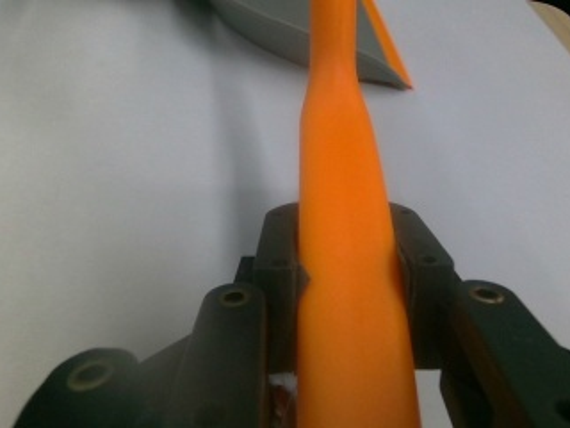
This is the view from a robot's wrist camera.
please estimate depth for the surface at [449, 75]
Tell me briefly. 27.2 cm.
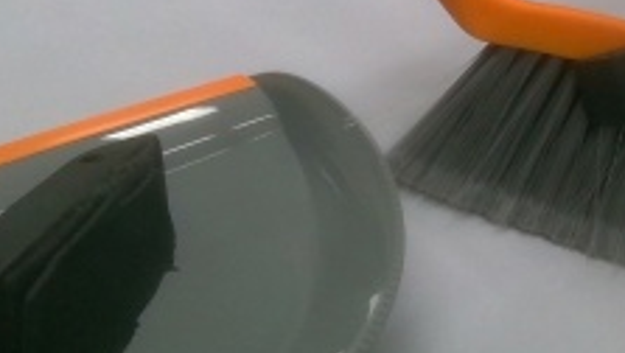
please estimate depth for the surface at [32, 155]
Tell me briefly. 21.4 cm.
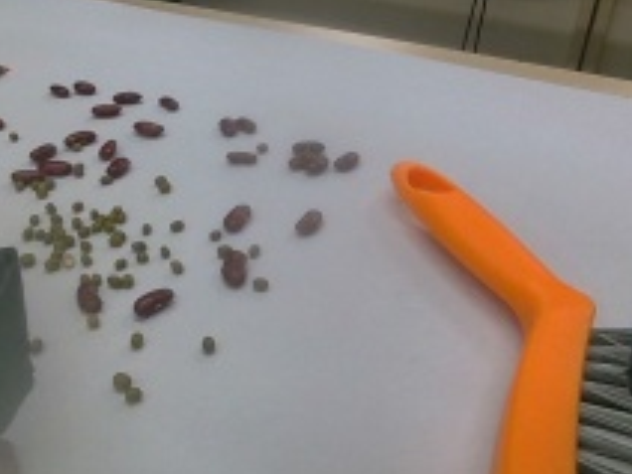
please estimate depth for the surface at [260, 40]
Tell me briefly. 47.4 cm.
